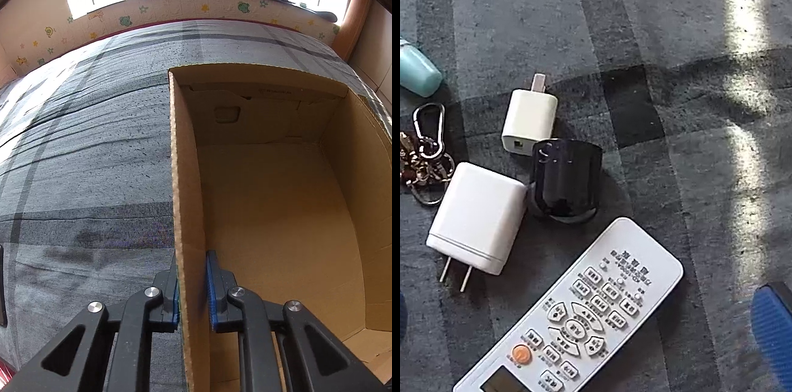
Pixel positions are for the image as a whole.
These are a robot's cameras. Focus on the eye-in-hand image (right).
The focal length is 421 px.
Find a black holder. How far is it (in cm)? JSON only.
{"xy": [564, 178], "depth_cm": 20.9}
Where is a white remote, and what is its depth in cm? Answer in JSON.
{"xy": [569, 328], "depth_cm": 19.8}
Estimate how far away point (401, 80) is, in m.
0.247
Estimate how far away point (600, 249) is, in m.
0.214
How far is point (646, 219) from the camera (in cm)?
22.7
